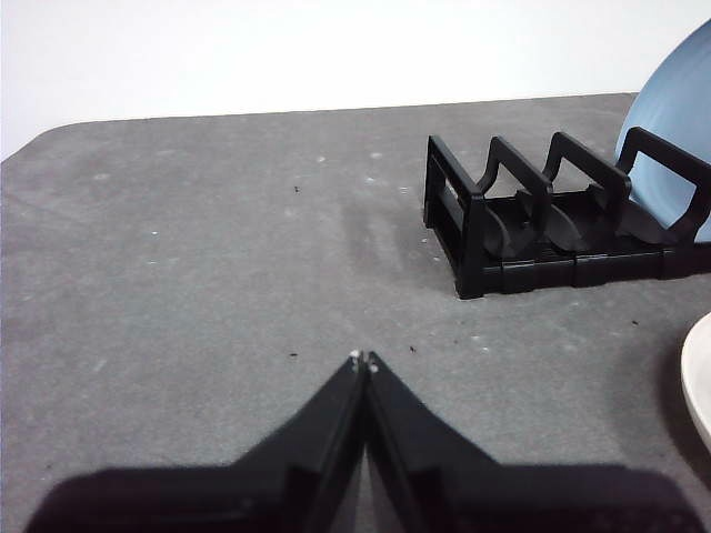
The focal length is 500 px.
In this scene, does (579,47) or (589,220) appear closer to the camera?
(589,220)

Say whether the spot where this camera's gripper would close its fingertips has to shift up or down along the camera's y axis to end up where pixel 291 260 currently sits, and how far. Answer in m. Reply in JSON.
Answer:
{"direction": "up", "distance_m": 0.032}

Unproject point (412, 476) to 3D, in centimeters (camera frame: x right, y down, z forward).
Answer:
(0.7, 2.9, 7.0)

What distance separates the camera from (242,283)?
37.0 centimetres

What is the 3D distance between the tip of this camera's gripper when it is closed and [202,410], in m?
0.170

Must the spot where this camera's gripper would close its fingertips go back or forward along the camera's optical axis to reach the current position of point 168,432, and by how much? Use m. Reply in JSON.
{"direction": "forward", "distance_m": 0.126}

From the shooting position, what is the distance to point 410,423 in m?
0.091

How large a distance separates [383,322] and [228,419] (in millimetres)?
115

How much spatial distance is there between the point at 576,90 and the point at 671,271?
20.03 inches

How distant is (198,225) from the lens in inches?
17.49

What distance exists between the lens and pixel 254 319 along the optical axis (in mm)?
334

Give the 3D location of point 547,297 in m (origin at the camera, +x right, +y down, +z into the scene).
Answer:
(0.127, 0.021, 0.351)

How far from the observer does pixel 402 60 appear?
72.7 centimetres

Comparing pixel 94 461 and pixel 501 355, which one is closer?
pixel 94 461

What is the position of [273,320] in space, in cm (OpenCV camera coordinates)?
(-6.0, 3.5, 33.3)

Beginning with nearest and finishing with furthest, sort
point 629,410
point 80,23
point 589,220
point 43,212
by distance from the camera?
point 629,410 → point 589,220 → point 43,212 → point 80,23

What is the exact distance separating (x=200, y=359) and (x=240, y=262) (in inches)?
4.26

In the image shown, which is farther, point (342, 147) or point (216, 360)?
point (342, 147)

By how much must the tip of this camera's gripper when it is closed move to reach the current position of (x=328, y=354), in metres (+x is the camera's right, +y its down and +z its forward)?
(-0.022, 0.026, 0.173)

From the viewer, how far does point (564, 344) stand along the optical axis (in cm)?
31.1

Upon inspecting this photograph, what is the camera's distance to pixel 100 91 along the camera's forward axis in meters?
0.701

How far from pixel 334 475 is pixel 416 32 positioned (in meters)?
0.728

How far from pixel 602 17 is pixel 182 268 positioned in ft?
2.256

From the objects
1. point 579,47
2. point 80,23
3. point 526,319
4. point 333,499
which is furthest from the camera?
point 579,47

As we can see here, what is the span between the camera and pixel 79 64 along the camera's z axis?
680 mm

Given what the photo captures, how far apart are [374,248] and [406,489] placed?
339 millimetres

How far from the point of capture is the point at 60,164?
0.575 m
